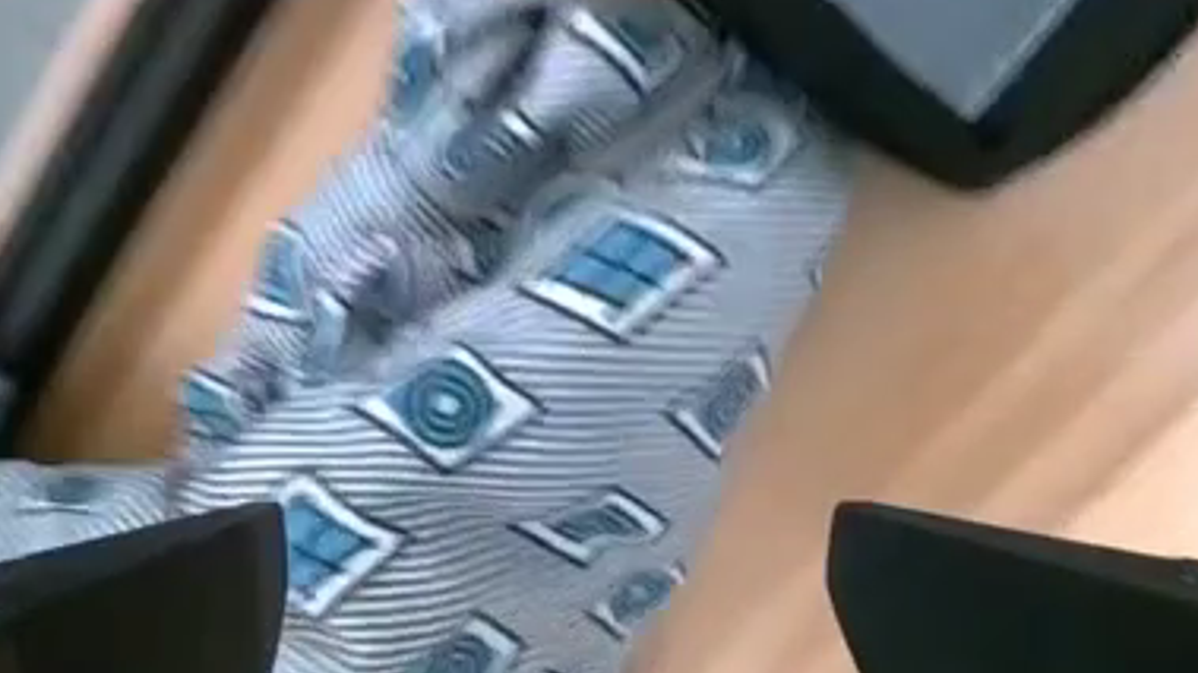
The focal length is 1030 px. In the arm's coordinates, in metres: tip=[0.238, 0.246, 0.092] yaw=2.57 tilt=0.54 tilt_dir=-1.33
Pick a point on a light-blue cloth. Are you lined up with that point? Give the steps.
Light-blue cloth: pixel (485, 383)
Going straight down, the gripper lands at: (652, 517)
Error right in the picture ≈ -0.016 m
Error up in the picture ≈ 0.019 m
Picture right, in the arm's axes = (cos(yaw), sin(yaw)) = (cos(2.57), sin(2.57)) = (-0.841, 0.541)
Picture up, in the arm's axes = (-sin(yaw), cos(yaw)) = (-0.541, -0.841)
Move = error right × picture right + error up × picture up = -0.016 × (-0.841, 0.541) + 0.019 × (-0.541, -0.841) = (0.003, -0.025) m
Goal = tip + move = (0.238, 0.246) + (0.003, -0.025) = (0.241, 0.221) m
Distance to move = √(0.003² + (-0.025)²) = 0.025 m
Lined up (within 0.02 m)? 0.025 ≥ 0.02, so no
